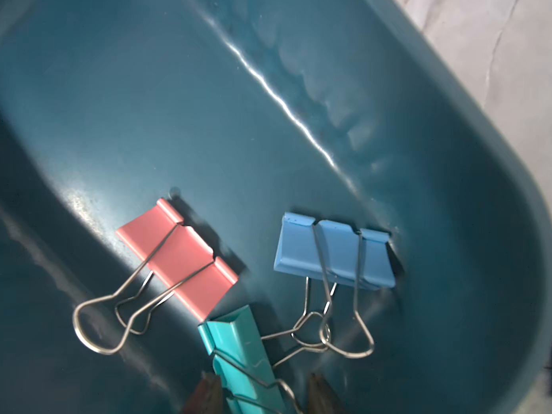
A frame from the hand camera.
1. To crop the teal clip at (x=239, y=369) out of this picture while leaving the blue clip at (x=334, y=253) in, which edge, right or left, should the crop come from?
left
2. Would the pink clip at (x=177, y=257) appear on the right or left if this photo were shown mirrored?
right
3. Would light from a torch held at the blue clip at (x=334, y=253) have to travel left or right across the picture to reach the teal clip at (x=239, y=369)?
left
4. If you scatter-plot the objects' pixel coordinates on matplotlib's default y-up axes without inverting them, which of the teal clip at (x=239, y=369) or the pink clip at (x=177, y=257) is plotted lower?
the pink clip
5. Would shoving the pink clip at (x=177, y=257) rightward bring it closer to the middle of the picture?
yes
